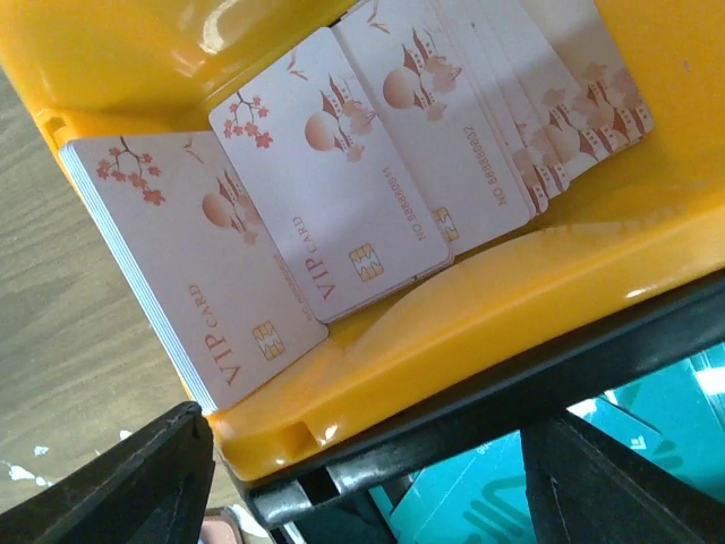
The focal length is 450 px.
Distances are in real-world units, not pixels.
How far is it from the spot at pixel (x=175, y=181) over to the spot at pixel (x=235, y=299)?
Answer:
0.041m.
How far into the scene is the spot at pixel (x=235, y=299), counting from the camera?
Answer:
0.135m.
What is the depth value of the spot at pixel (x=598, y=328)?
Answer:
0.079m.
